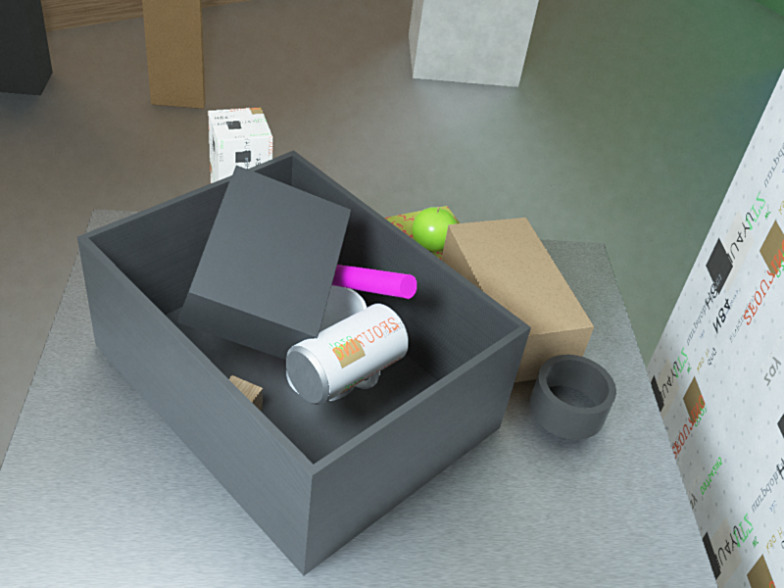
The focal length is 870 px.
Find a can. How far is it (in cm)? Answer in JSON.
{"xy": [347, 354], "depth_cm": 87.9}
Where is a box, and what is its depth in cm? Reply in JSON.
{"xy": [267, 265], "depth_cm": 89.8}
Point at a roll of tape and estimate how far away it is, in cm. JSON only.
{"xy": [580, 380], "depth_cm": 108.6}
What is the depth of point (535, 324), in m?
1.049
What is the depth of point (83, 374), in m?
1.026
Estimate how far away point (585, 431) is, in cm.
102.9
